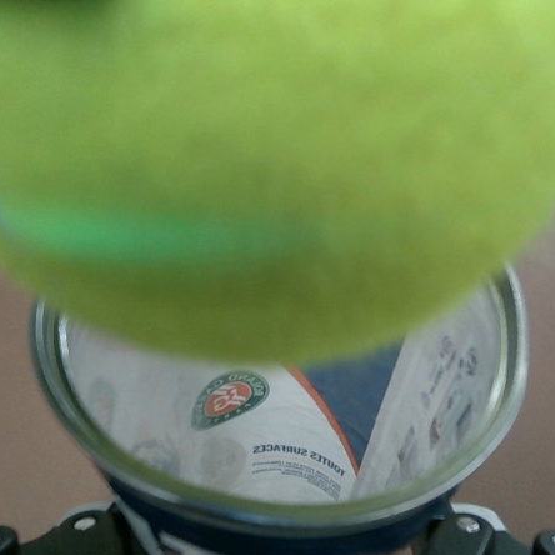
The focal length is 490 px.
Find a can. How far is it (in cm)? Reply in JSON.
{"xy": [270, 481], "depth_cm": 17.8}
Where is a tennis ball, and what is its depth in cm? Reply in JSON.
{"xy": [231, 180], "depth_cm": 7.5}
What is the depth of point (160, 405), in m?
0.139
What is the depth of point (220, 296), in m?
0.078
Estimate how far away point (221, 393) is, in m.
0.155
